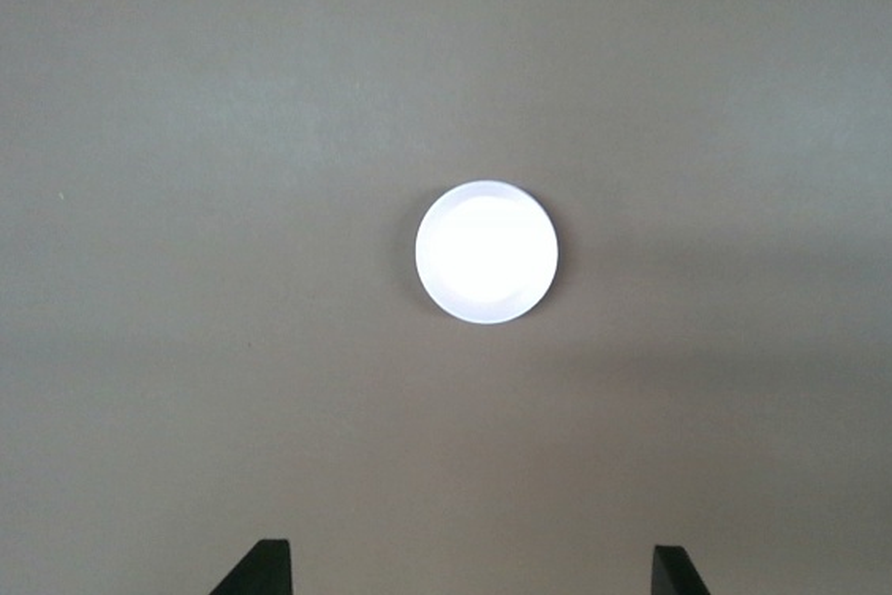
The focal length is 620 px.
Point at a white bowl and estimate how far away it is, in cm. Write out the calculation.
Pixel: (487, 252)
Endpoints: (415, 252), (559, 252)
Size in pixels = 559 - 415 = 144 px
Real size ≈ 12.5 cm
Distance from the camera = focal length × real size / size in pixels = 620 × 12.5 / 144 = 53.8 cm
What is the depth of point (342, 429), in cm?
60.4
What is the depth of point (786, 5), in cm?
50.5
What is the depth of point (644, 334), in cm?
57.9
